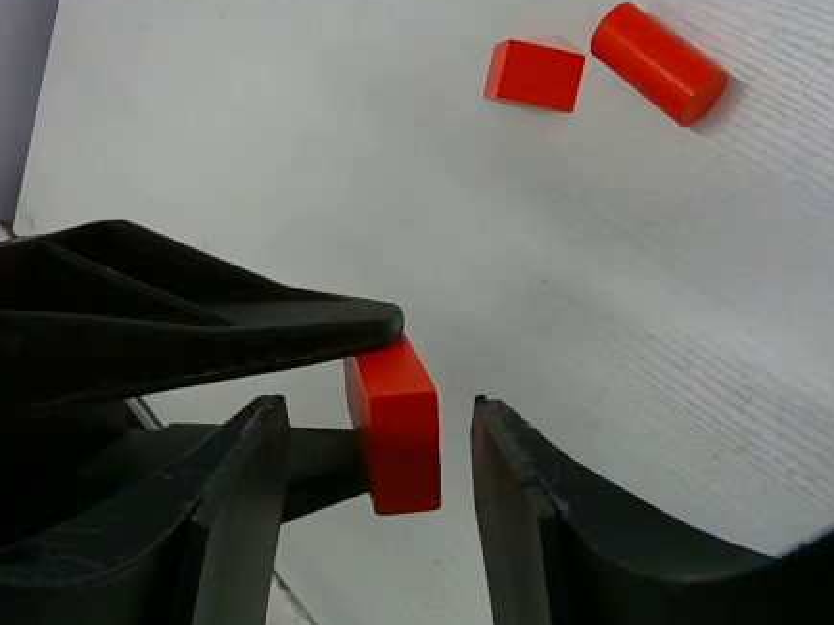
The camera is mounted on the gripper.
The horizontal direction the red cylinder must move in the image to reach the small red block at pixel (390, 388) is left.
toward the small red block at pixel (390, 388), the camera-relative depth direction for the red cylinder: closer
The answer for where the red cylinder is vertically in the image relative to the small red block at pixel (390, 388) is up.
